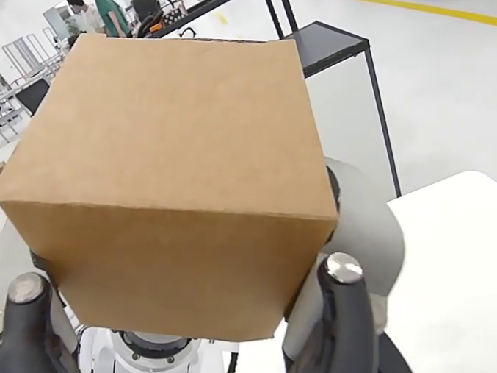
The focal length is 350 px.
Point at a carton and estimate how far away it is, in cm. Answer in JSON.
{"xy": [167, 179], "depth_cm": 8.5}
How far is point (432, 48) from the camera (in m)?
2.619
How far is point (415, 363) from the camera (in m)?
0.490
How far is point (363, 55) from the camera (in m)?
0.898
